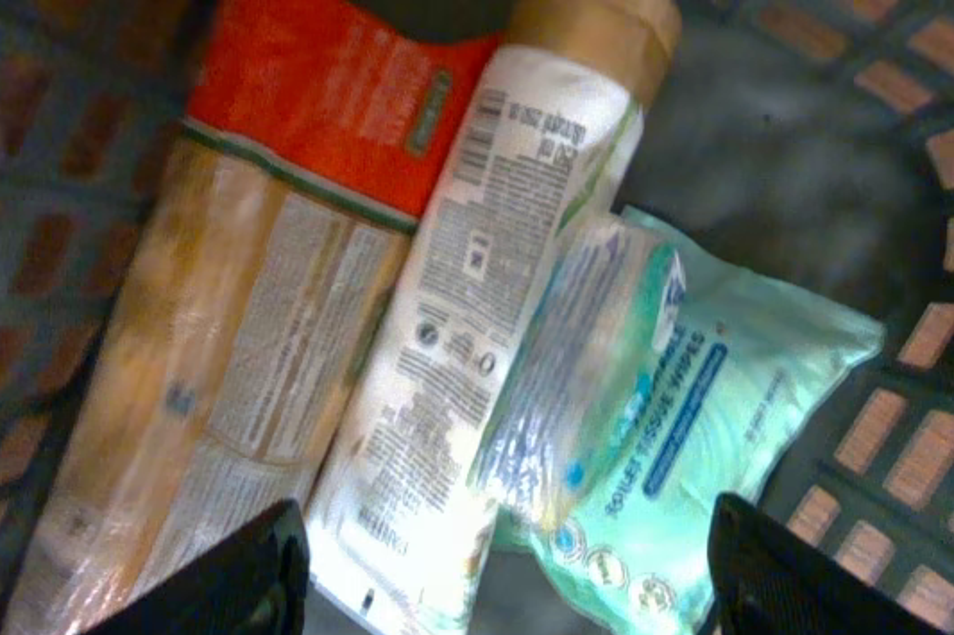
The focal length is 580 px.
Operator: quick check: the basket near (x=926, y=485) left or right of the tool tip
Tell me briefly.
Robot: My answer: right.
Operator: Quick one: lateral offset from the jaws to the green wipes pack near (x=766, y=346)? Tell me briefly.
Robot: 0.075 m to the right or so.
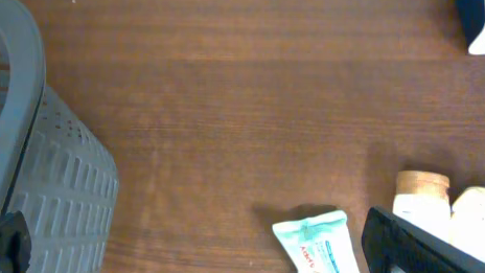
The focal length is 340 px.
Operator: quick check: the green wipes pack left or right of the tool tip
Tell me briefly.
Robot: My answer: right.
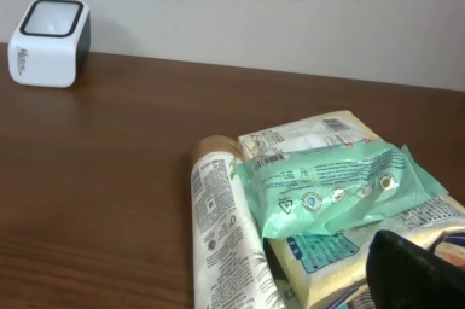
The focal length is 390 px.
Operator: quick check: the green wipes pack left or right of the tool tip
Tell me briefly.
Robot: My answer: right.
